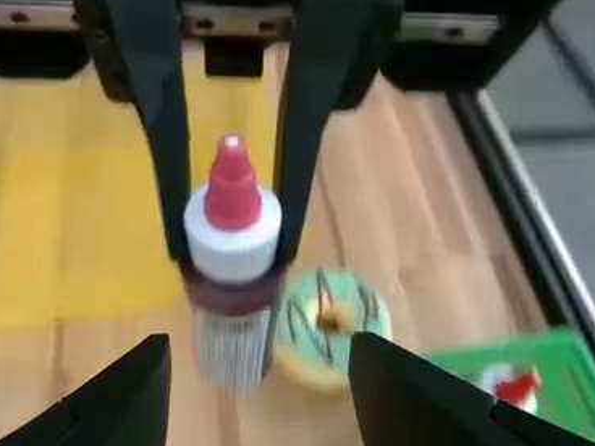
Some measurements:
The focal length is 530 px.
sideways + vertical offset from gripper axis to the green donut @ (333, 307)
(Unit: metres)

right 0.064 metres; down 0.091 metres

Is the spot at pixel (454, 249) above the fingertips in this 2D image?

yes

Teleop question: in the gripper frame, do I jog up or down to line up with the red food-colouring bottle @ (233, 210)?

up

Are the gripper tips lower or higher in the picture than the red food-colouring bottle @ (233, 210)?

lower

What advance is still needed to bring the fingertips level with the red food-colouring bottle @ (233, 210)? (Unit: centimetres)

3.3 centimetres

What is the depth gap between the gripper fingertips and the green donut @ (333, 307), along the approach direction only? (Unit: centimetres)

22.5 centimetres

